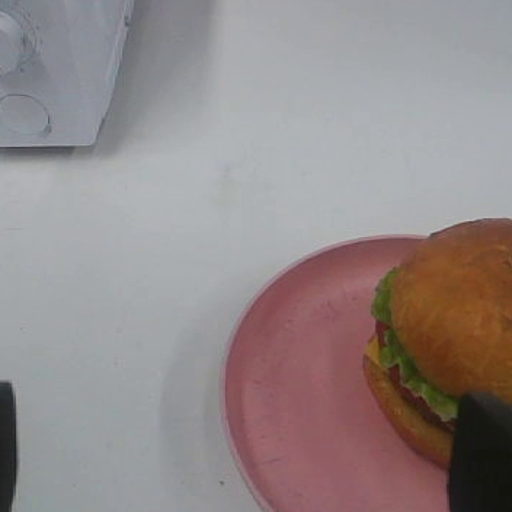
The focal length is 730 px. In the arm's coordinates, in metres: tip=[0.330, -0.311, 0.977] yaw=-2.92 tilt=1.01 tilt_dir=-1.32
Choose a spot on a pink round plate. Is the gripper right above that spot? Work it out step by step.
Pink round plate: pixel (309, 408)
Spot straight below the gripper: below the picture
Gap right in the picture: about 0.032 m
Gap up in the picture: about 0.118 m
Picture right, in the arm's axes = (cos(yaw), sin(yaw)) = (cos(-2.92), sin(-2.92)) = (-0.976, -0.220)
Picture up, in the arm's axes = (-sin(yaw), cos(yaw)) = (0.220, -0.976)
Move = gap right * picture right + gap up * picture up = 0.032 * (-0.976, -0.220) + 0.118 * (0.220, -0.976) = (-0.005, -0.122) m
Goal = tip + move = (0.330, -0.311) + (-0.005, -0.122) = (0.325, -0.433) m
Distance to move = sqrt((-0.005)^2 + (-0.122)^2) = 0.122 m
Lined up (within 0.02 m)? 0.122 >= 0.02, so no
